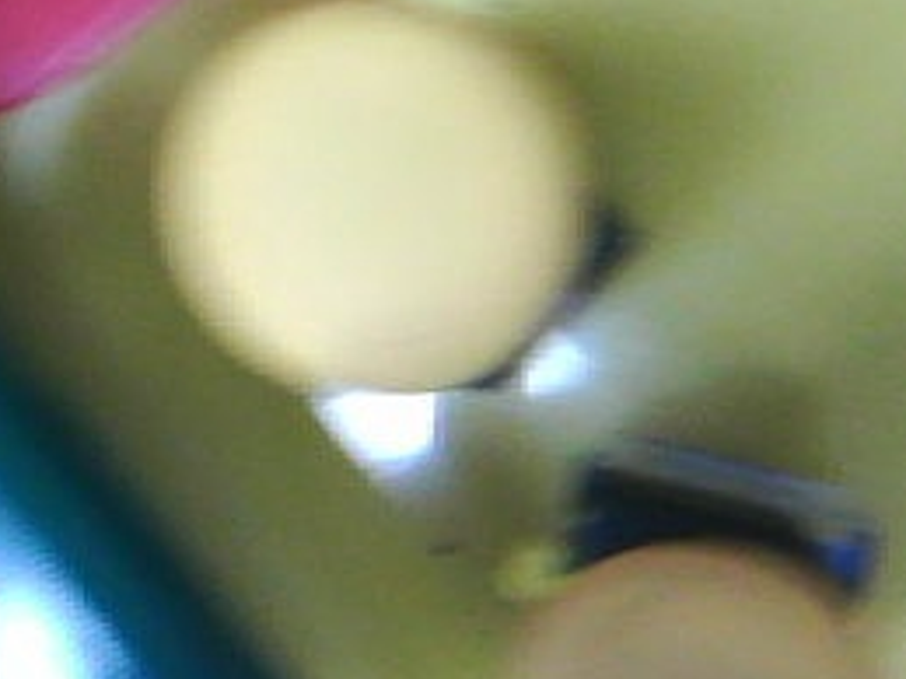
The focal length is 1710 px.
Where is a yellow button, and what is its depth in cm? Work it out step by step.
Pixel: (372, 162)
Opposite edges: (376, 1), (376, 386)
Size in the image = 386 - 1 = 385 px
True size: about 3.7 cm
Distance = focal length * true size / size in the image = 1710 * 3.7 / 385 = 16.4 cm
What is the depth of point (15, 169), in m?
0.234
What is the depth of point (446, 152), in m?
0.163
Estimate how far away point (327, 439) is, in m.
0.235
